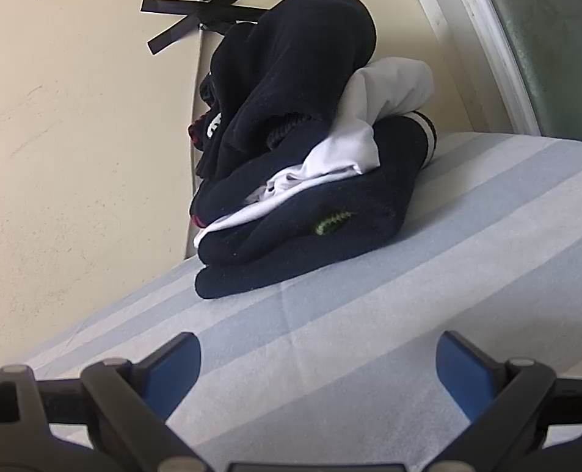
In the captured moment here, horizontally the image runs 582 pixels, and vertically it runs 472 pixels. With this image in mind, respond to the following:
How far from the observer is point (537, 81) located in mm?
498

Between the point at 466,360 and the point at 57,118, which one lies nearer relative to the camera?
the point at 466,360

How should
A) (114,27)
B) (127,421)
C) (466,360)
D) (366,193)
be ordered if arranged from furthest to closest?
(114,27)
(366,193)
(466,360)
(127,421)

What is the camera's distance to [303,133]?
34.9cm

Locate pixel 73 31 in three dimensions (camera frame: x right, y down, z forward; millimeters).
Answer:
(-260, -241, 456)

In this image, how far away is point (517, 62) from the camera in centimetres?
49.6

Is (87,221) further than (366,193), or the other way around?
(87,221)

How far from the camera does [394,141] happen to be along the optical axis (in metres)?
0.374

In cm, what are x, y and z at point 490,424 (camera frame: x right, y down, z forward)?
(3.4, 3.2, 6.8)

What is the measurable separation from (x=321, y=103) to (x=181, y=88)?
21.0 cm

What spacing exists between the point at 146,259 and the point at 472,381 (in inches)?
18.02

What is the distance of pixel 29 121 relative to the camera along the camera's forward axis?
18.63 inches

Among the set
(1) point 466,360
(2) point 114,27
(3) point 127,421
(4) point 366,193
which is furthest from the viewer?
(2) point 114,27

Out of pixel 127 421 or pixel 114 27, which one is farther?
pixel 114 27

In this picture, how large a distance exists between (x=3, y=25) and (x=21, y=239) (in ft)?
0.889

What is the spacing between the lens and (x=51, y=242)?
50.1 cm

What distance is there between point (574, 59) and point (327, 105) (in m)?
0.345

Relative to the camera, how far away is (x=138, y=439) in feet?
0.217

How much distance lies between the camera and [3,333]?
51.9 centimetres

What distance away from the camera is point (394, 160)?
1.178 feet

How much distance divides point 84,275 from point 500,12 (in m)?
0.606

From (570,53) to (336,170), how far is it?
359 mm

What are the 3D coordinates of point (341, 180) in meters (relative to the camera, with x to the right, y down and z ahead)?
(0.038, -0.041, 0.338)
